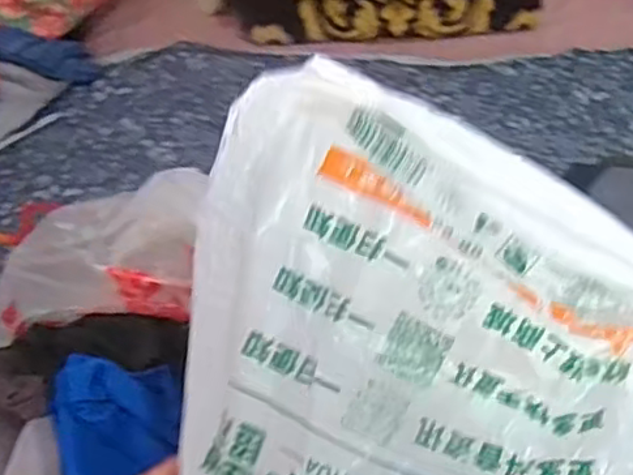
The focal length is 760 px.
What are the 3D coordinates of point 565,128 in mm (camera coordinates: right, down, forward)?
(415, -175, 1256)

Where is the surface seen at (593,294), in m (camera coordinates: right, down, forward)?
(0.155, 0.032, 0.411)

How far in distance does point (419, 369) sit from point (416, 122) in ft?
0.436

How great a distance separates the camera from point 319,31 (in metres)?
1.537

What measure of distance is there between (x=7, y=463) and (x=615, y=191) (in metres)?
0.707

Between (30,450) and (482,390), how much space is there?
1.332 feet

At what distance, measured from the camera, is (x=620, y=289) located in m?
0.402

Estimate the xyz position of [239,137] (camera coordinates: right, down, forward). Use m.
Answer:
(-0.039, -0.051, 0.426)

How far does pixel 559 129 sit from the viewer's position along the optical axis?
49.29 inches

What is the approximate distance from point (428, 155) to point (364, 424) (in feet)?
0.492

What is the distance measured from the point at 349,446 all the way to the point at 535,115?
103.8 centimetres

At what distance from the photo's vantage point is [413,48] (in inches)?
60.27

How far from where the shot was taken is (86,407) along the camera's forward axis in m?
0.657

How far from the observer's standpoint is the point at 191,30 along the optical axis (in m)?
1.647

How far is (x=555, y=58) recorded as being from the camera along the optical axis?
143.1 centimetres

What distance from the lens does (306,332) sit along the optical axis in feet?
1.268

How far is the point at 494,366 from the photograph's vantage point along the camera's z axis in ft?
1.228
